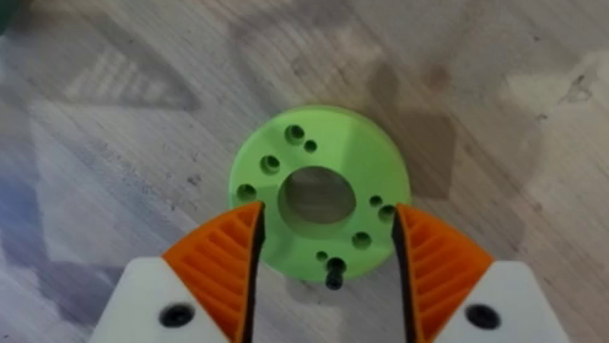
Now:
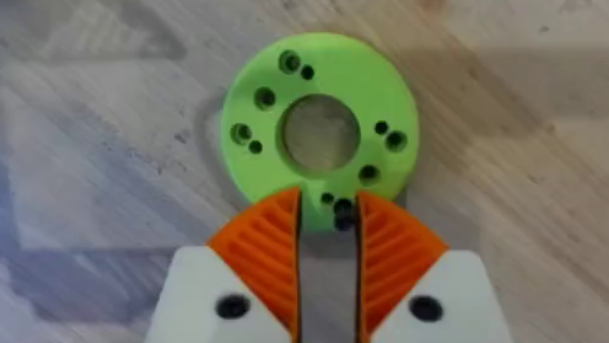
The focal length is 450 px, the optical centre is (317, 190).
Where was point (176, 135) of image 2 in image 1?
[188, 178]
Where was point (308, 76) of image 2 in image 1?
[311, 150]
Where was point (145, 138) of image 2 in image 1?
[160, 178]
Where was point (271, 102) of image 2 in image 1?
[276, 167]
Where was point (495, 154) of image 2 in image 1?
[482, 223]
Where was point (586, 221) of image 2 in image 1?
[560, 290]
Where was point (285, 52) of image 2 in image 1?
[291, 126]
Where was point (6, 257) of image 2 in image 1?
[36, 266]
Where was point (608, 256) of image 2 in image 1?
[576, 321]
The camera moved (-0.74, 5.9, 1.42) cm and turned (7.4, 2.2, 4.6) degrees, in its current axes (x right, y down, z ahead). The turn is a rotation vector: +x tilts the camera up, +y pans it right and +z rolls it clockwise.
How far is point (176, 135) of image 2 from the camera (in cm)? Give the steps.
Same point in image 1: (188, 178)
Lens distortion: small
Without the rotation = (188, 178) rotated by (-7.4, -2.2, -4.6) degrees = (170, 248)
Shift in y = 248 - 135 = 113 px
Pixels from centre = 248 - 190 = 58 px
Depth = (focal length · move down - pixels from centre · move ahead) / shift = (450 · 5.9 - 58 · 1.42) / 113 = (2655 - 82.36) / 113 = 2572.64 / 113 = 22.8 cm
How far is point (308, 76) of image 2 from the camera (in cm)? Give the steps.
Same point in image 1: (311, 150)
Lens distortion: small
Without the rotation = (311, 150) rotated by (-7.4, -2.2, -4.6) degrees = (293, 209)
Shift in y = 209 - 76 = 133 px
Pixels from centre = 209 - 190 = 19 px
Depth = (focal length · move down - pixels from centre · move ahead) / shift = (450 · 5.9 - 19 · 1.42) / 133 = (2655 - 26.98) / 133 = 2628.02 / 133 = 19.8 cm
